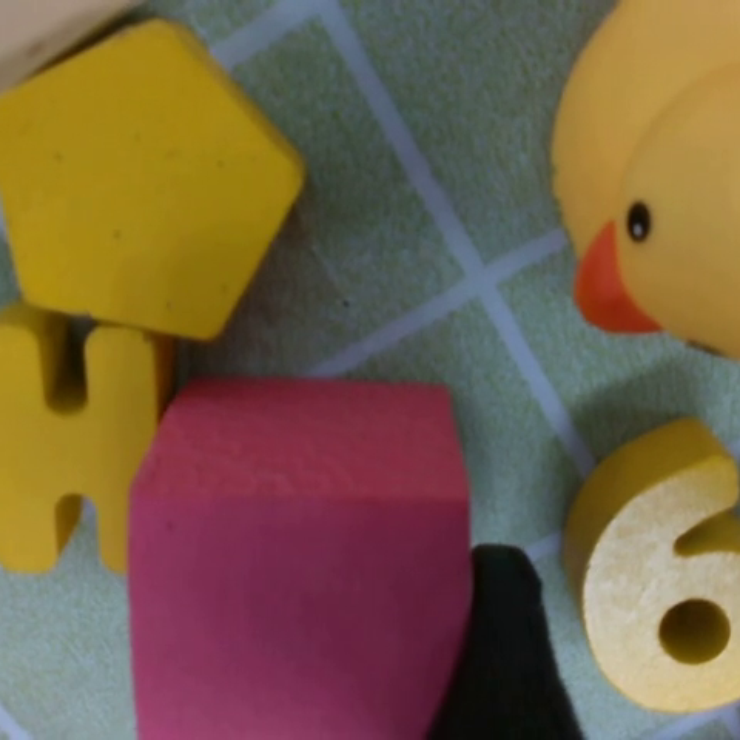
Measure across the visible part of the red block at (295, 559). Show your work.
Actual span ≈ 3.3 cm
Edges: (128, 559), (470, 559)
Span in pixels = 470 − 128 = 342 px
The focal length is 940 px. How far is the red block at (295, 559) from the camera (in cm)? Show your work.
Distance = focal length × actual span ÷ span in pixels = 940 × 3.3 ÷ 342 = 9.1 cm
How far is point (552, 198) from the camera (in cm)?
11.5
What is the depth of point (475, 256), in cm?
11.7
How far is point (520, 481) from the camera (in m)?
0.128
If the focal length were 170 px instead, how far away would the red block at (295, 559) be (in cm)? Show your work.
Distance = focal length × actual span ÷ span in pixels = 170 × 3.3 ÷ 342 = 1.6 cm
